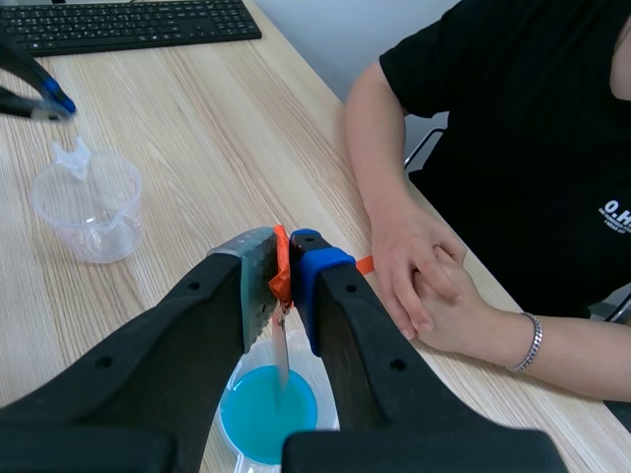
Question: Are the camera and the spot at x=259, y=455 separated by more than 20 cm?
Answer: Yes

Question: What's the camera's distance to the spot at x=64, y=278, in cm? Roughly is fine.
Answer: About 39 cm

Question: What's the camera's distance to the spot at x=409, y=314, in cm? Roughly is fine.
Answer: About 41 cm

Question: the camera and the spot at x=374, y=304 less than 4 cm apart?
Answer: No

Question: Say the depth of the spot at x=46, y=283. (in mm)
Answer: About 385 mm

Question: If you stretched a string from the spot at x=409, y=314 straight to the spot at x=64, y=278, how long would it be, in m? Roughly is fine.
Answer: About 0.36 m

